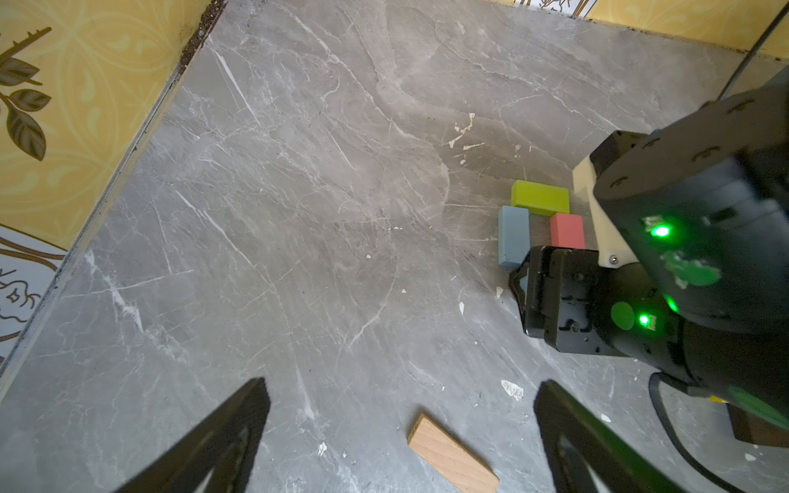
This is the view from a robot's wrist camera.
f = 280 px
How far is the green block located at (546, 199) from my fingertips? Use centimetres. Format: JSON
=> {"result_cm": 28.5}
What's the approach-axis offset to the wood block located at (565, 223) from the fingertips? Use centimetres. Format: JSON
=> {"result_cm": 21.0}
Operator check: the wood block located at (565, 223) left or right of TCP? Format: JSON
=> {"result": "right"}
